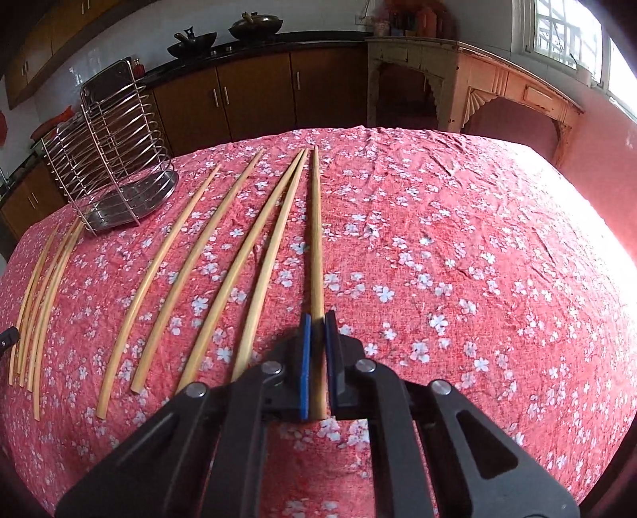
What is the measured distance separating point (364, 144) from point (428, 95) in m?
1.30

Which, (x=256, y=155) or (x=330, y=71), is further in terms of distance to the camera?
(x=330, y=71)

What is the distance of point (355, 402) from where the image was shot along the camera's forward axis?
0.222ft

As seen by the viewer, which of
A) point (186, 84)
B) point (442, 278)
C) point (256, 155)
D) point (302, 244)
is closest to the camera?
point (442, 278)

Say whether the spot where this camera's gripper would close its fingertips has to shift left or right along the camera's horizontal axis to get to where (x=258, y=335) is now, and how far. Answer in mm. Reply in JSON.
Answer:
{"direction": "left", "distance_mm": 33}

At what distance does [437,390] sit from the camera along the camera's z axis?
6.4cm

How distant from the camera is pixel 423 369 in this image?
108mm

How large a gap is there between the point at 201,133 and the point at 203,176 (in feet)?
3.88

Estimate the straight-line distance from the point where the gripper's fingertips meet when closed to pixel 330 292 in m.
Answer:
0.02

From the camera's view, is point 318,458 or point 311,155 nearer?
point 318,458

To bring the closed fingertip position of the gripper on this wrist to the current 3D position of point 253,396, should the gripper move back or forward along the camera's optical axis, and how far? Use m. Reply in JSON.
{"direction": "back", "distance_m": 0.065}

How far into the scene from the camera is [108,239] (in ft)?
0.61

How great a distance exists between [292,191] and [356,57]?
4.056 ft

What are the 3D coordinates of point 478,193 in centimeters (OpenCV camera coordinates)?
(16.7, -7.0, 20.8)

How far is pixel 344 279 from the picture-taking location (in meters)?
0.15

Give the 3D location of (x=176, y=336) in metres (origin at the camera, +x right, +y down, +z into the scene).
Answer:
(-0.084, 0.046, 0.124)

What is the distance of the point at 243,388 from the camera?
6.7cm

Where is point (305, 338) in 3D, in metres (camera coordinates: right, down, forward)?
(-0.005, 0.033, 0.098)

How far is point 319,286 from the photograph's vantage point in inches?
5.55

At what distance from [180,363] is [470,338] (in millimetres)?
165

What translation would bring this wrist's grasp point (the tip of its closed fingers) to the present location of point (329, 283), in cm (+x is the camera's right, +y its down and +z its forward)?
(0.6, -2.3, 1.5)

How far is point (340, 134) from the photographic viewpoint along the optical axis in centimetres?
28.4

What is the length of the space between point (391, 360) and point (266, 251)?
105 mm

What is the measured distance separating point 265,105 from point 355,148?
1.11m

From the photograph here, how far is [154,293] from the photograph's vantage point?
14.3 centimetres

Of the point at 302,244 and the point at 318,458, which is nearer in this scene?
the point at 318,458

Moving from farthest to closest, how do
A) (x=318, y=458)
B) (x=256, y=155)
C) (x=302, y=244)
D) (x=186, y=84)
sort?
(x=186, y=84)
(x=256, y=155)
(x=302, y=244)
(x=318, y=458)
